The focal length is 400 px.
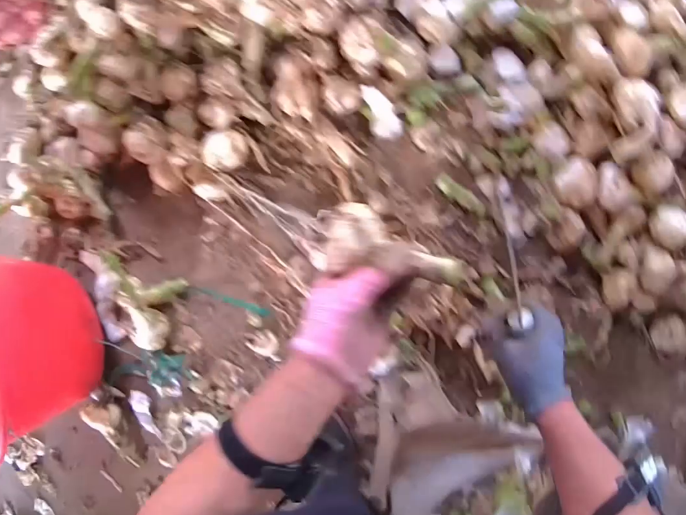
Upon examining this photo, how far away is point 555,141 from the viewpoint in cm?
43.1

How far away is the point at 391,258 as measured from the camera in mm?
307

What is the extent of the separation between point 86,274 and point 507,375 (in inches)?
23.31

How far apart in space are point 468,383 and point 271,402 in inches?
10.91

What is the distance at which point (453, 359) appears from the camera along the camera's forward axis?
463 millimetres

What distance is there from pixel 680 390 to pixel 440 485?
1.340ft

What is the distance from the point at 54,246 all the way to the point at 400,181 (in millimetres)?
594

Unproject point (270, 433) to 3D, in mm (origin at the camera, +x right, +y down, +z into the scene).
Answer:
(-54, 133, 275)

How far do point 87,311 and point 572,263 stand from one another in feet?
2.174

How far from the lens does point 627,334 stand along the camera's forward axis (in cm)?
44.5

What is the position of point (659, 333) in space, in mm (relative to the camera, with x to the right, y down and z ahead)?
(432, 119, 414)

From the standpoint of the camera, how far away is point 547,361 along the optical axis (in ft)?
1.101

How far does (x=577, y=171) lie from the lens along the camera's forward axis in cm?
40.8

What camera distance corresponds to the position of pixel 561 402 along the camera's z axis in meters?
0.324

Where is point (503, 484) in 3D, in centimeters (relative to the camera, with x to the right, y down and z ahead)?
(20.3, 30.1, 42.6)

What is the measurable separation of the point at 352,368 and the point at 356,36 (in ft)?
1.176

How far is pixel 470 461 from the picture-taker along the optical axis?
446 millimetres

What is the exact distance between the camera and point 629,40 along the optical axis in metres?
0.320
